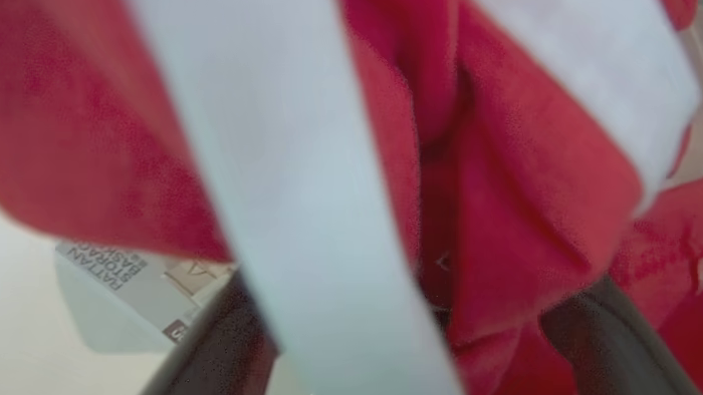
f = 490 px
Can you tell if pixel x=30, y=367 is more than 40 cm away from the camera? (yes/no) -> no
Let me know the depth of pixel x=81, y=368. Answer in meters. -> 0.16
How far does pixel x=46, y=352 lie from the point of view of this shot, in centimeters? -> 16
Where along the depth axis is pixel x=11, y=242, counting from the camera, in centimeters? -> 15
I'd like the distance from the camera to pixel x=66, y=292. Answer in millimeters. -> 151
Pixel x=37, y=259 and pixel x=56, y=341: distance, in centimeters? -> 3
